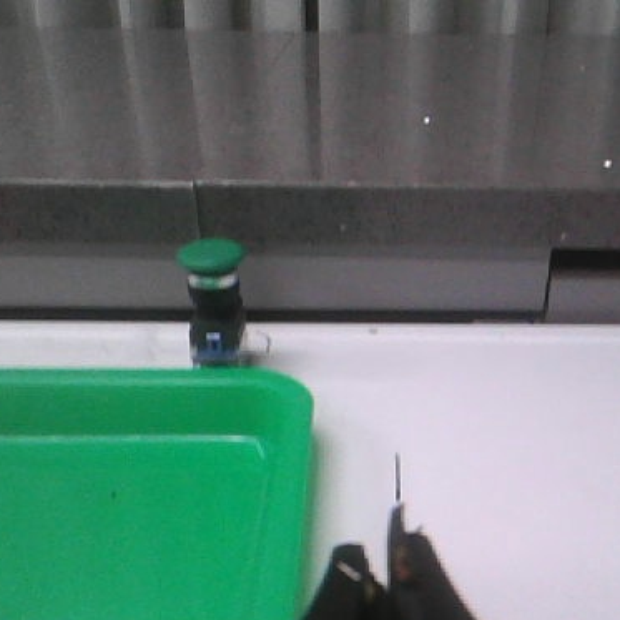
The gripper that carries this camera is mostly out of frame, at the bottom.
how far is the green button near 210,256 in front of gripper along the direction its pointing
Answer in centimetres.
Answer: Roughly 35.3 centimetres
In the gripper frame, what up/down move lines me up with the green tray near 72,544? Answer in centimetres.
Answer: Down 12.3 centimetres
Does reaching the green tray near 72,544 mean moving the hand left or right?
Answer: Left
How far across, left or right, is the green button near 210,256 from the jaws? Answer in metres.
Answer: Left 0.094 metres
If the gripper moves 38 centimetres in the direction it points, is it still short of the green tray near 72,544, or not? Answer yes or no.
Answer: No
